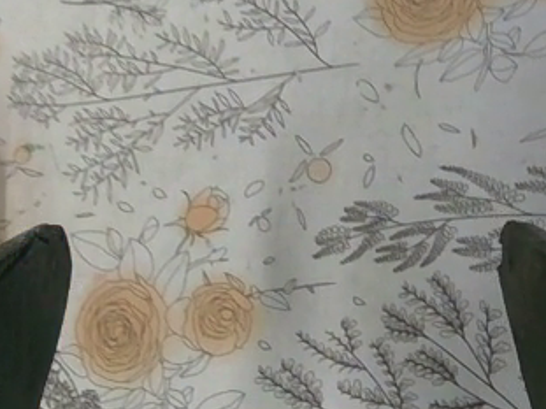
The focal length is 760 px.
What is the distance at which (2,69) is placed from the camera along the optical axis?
0.334m

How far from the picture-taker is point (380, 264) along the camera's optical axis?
10.35 inches

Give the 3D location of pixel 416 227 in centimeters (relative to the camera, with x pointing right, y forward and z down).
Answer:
(4.9, 26.0, 0.7)

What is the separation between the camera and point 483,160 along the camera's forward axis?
0.255 meters

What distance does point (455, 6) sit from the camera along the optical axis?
0.266 metres

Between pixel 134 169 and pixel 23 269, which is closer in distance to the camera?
pixel 23 269

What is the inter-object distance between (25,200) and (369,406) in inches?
6.44

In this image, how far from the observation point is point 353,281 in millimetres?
265

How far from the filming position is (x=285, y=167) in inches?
11.04

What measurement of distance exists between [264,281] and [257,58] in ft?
0.279

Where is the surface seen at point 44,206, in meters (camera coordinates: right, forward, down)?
(-0.094, 0.315, 0.000)

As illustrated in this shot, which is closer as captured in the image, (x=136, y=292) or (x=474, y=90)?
(x=474, y=90)

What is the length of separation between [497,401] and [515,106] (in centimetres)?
9.7

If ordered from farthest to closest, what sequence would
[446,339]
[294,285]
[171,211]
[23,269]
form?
[171,211] > [294,285] > [446,339] > [23,269]

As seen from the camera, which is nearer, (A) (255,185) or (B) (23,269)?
(B) (23,269)

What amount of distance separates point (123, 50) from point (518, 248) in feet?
0.711

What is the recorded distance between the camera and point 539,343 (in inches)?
5.04

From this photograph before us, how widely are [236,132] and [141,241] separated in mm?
56

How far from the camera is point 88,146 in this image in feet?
1.022

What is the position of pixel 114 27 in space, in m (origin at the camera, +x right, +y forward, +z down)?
(-0.067, 0.316, -0.075)

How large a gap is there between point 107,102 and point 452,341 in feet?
0.541

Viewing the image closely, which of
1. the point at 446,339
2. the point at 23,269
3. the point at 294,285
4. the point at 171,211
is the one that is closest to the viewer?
the point at 23,269

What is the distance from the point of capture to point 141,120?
0.305 meters
